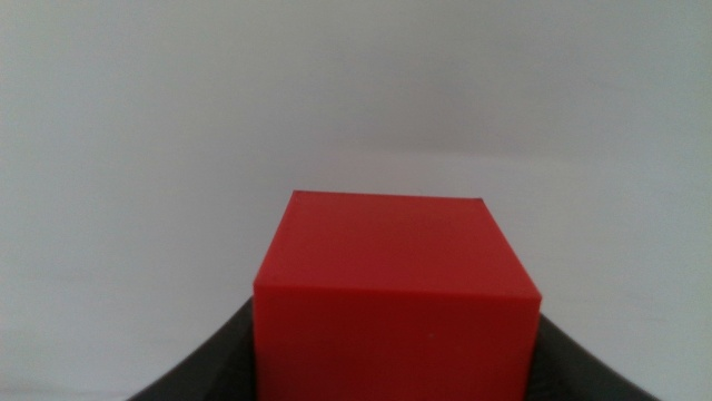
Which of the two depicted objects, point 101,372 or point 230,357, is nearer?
point 230,357

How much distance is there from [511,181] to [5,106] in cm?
19.7

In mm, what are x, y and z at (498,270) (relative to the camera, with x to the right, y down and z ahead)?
(31, 15, 109)

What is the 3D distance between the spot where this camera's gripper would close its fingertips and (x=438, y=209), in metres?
0.04

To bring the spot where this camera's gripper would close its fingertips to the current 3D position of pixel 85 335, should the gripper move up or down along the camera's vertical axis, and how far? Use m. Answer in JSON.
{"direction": "down", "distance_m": 0.025}

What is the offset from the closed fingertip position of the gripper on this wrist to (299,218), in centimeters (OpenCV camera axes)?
(-2.1, -2.7, 0.9)

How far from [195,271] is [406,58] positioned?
0.392ft

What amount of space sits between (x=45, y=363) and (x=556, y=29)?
9.72 inches

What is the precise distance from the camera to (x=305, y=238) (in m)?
0.12

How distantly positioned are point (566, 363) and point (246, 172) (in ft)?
0.47

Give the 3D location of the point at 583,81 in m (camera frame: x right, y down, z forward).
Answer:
(0.086, -0.045, 0.193)

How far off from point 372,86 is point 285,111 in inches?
1.37

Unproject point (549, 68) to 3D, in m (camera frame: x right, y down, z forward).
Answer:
(0.073, -0.050, 0.191)

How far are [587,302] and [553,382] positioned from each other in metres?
0.14

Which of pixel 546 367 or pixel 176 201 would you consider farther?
pixel 176 201

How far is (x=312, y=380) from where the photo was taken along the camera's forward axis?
0.336ft

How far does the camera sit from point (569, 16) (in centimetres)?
18.7

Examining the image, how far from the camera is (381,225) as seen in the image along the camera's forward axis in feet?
0.42

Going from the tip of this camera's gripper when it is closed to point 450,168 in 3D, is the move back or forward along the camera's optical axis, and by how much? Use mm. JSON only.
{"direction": "forward", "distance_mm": 81}

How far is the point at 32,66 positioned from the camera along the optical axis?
0.19m

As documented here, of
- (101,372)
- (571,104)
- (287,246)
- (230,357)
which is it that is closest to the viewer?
(230,357)

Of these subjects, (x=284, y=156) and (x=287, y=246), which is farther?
(x=284, y=156)

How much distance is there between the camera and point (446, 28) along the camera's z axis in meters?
0.19

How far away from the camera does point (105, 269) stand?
206 mm

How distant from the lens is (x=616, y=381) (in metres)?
0.08

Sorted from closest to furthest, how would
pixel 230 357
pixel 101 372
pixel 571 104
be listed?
pixel 230 357
pixel 571 104
pixel 101 372

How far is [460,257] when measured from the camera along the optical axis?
112mm
